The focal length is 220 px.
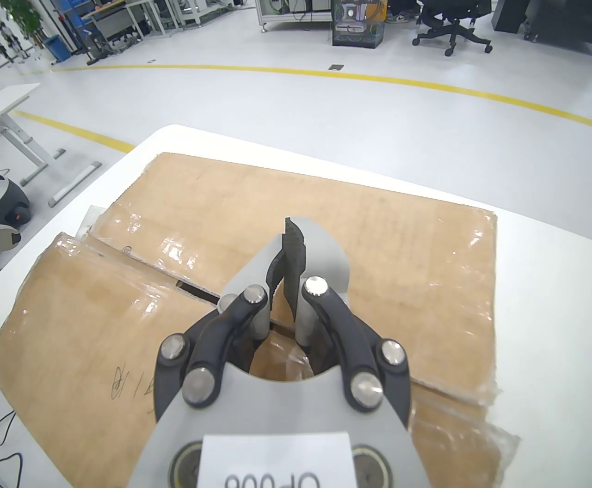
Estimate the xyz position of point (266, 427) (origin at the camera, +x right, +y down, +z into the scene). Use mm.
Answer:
(-5, 45, 50)

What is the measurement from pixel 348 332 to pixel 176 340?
0.179 feet

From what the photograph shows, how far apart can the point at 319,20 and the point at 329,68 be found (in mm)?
1037

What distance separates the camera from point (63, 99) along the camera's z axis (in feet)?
9.290

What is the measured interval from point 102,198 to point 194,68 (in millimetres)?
2829

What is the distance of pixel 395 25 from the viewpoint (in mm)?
2254

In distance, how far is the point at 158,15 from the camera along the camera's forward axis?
3384 mm

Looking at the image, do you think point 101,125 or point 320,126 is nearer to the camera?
point 320,126

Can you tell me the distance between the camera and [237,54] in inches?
97.95

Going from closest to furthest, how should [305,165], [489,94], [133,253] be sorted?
[133,253], [305,165], [489,94]

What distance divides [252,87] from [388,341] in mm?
2389

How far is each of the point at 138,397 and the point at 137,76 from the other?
3800 mm

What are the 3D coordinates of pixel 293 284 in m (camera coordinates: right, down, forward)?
(0.002, 0.023, 0.105)

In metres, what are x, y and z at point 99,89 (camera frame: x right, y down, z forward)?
(-2.449, -1.916, 2.698)

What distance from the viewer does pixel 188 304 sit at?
0.143m

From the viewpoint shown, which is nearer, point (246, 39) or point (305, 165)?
point (305, 165)

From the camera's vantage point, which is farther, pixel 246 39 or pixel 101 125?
pixel 246 39

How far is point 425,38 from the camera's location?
187.2 cm

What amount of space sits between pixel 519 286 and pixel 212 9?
535.2 centimetres

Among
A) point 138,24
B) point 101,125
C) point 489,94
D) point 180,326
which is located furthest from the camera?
point 138,24

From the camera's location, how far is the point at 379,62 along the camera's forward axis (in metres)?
1.851

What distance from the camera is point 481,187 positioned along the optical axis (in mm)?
1045

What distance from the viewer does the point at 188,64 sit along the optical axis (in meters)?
2.598
